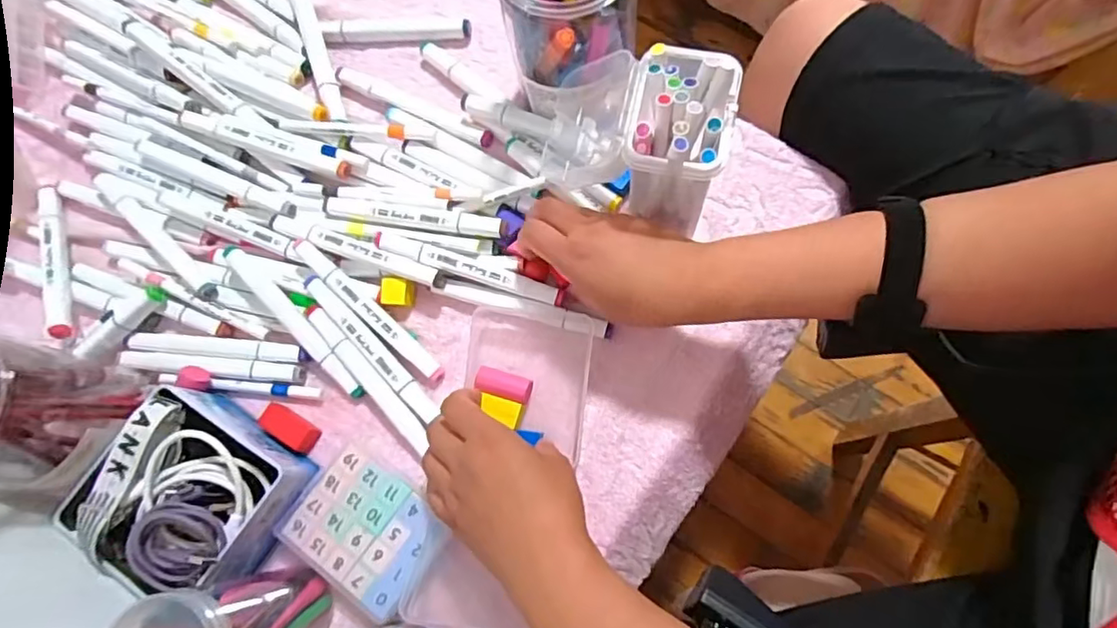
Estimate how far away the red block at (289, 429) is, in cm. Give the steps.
Endpoints: (262, 410), (314, 446)
Real size ≈ 4.9 cm
Apparent size = √((314 − 262)² + (446 − 410)²) = 63 px
Focal length ≈ 590 px
Distance = focal length × real size ÷ apparent size = 590 × 4.9 ÷ 63 = 45.9 cm
